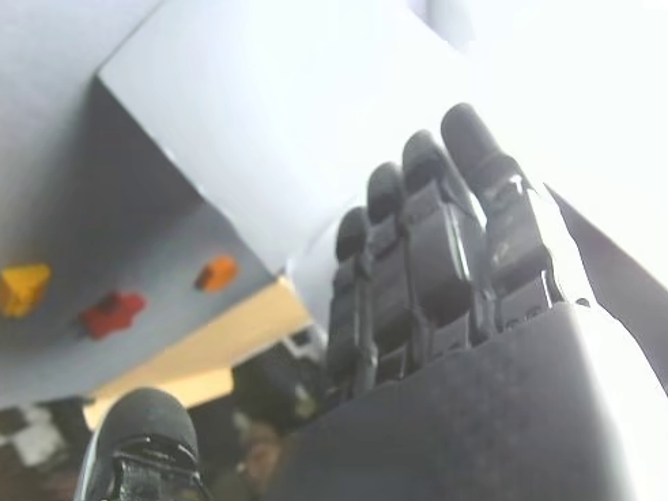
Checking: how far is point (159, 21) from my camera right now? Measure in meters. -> roughly 0.272 m
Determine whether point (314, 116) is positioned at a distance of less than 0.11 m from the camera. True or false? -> false
